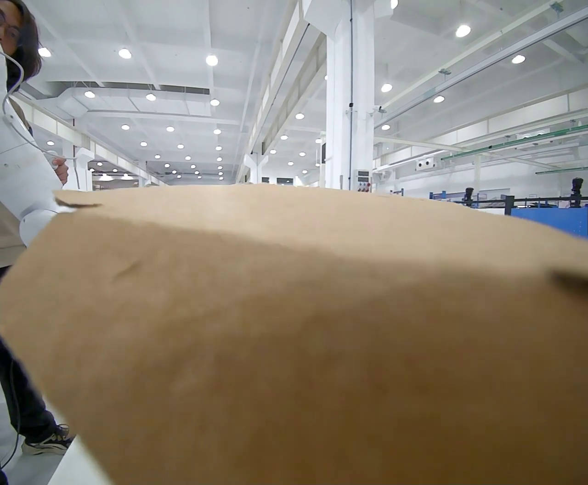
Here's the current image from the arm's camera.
Operator: depth of the spot at pixel (362,73)
(in m)
Robot: It's about 1.83m away.
Operator: Estimate the real-world distance between the spot at pixel (313,164) and the spot at pixel (275,166). (in m)
Robot: 0.89m
Operator: Report the depth difference of the spot at pixel (313,164) with respect to the spot at pixel (87,470). (in m)
Robot: Looks like 4.83m.
Operator: Report the depth value at the spot at pixel (275,166). (in m)
Robot: It's roughly 5.07m from the lens.
Operator: How far apart are the spot at pixel (87,470) and the spot at pixel (362,73) in real space, point to point, in m?
Robot: Approximately 2.57m.
Operator: From where this photo was taken, how far away is the spot at pixel (185,131), in m?
Robot: 5.02m or so.
